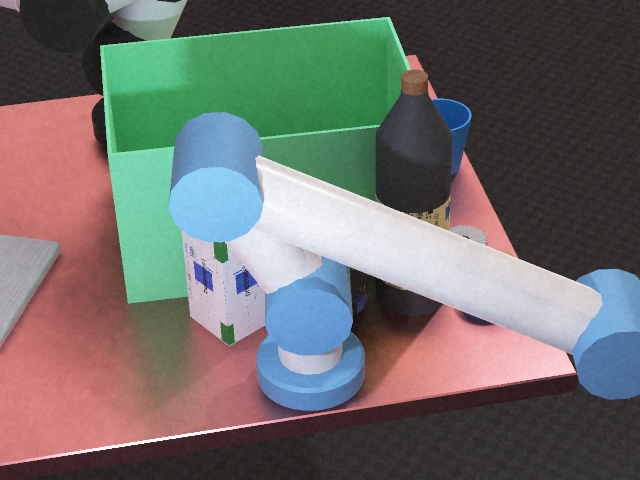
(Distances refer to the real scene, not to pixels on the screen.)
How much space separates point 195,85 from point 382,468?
33.66 inches

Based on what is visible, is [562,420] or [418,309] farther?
[562,420]

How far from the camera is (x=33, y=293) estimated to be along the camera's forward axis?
6.028ft

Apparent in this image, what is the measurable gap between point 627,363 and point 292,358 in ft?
1.22

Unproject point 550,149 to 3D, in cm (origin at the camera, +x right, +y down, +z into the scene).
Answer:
(51.1, -20.1, 326.4)

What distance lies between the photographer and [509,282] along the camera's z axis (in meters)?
1.52

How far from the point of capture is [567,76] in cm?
351.1

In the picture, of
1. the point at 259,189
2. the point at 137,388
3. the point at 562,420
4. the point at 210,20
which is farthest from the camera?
the point at 210,20

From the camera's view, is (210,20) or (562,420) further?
(210,20)

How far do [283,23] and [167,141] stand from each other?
1.82 meters

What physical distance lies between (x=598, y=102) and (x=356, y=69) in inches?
61.60

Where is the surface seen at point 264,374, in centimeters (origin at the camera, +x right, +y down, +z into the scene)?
(-6.3, 15.2, 166.4)

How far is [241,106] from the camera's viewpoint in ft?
6.49

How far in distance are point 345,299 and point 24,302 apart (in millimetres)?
454

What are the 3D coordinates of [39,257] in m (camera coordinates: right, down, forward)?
(-0.359, 0.022, 1.883)

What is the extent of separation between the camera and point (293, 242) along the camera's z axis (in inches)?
60.32

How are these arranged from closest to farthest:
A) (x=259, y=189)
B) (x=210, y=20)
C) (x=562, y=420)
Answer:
(x=259, y=189) < (x=562, y=420) < (x=210, y=20)

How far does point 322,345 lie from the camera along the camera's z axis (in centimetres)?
161.2

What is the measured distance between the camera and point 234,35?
6.274 feet

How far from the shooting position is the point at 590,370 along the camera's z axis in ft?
5.00

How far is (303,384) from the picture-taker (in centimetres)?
164.5

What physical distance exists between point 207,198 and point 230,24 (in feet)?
7.64

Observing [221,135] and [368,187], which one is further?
[368,187]
